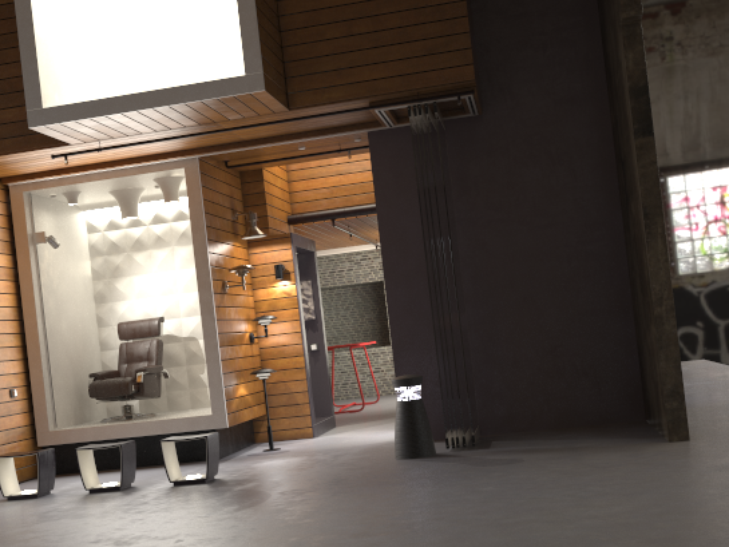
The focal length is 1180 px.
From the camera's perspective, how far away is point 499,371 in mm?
11305

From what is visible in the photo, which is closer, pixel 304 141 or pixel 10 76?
pixel 10 76

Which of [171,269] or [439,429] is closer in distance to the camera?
[439,429]

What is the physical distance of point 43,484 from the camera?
9.94 m

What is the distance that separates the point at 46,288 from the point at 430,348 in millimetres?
4057

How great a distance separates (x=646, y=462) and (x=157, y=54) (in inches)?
237

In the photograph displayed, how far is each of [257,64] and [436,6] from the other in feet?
5.67

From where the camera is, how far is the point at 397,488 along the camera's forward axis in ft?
26.4

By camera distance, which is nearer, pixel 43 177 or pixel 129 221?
pixel 43 177

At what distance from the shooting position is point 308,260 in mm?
14530

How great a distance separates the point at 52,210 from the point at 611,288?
5881 mm

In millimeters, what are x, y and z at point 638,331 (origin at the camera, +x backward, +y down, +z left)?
(-10769, 520, -2442)

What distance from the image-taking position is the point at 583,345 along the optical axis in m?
11.2

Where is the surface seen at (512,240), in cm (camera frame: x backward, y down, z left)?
(-1134, -31, -139)

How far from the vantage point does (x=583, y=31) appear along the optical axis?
11322mm

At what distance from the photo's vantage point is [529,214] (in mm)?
11328

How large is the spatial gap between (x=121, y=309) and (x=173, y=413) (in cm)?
157

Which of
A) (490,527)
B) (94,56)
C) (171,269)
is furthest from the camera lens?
(171,269)

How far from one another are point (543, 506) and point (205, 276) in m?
5.72

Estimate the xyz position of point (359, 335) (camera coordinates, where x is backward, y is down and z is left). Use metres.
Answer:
(-21.95, 1.14, 0.10)

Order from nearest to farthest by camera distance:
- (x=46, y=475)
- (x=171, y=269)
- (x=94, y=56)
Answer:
(x=46, y=475)
(x=94, y=56)
(x=171, y=269)

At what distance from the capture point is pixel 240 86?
30.7 ft

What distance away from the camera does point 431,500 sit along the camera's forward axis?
7315 millimetres
